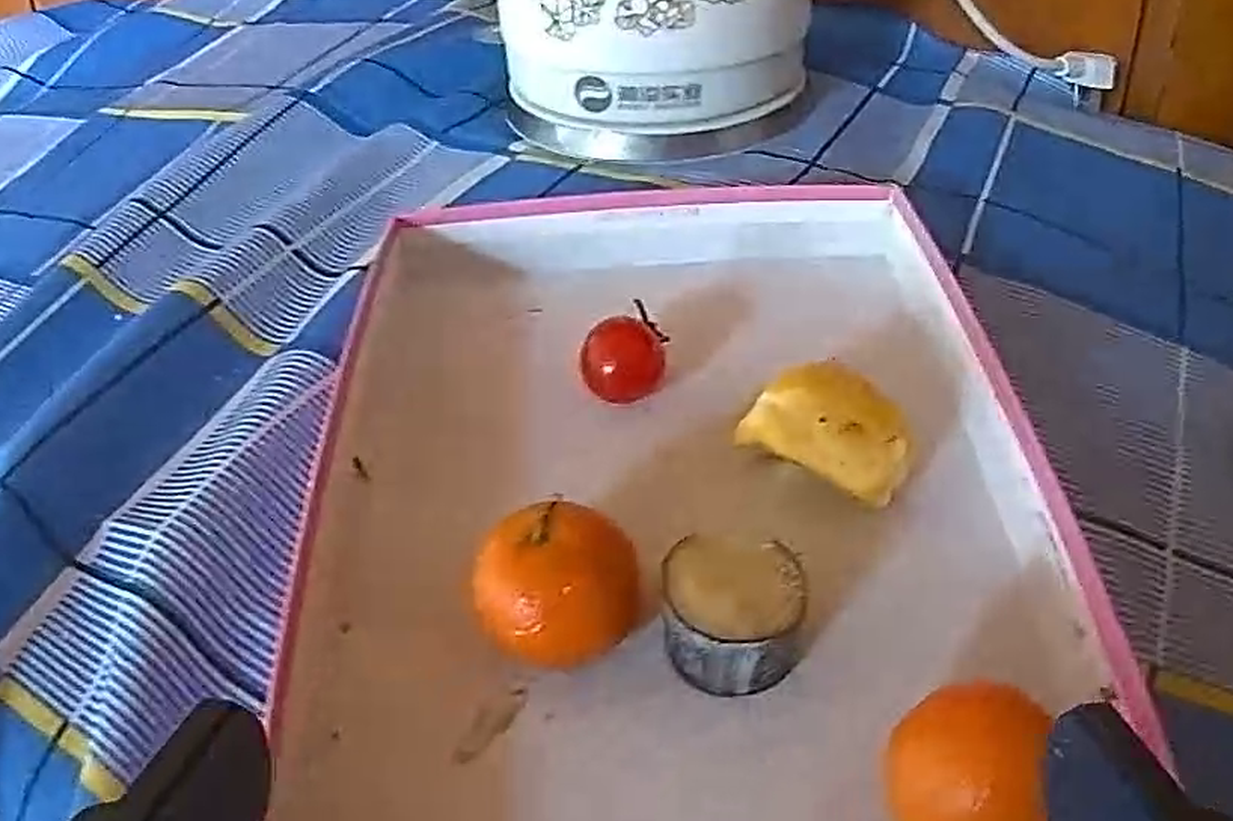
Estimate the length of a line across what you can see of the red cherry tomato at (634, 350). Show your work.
Real size ≈ 2.7 cm
Opposite edges: (586, 383), (662, 333)
Apparent size = √((662 - 586)² + (383 - 333)²) = 91 px
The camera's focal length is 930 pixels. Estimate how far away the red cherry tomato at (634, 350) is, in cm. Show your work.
Distance from the camera = focal length · real size / apparent size = 930 · 2.7 / 91 = 27.6 cm
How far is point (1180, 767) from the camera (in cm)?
19.2
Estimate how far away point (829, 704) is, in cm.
20.9
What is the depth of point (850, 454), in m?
0.237
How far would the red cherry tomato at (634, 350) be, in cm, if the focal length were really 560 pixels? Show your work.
Distance from the camera = focal length · real size / apparent size = 560 · 2.7 / 91 = 16.6 cm
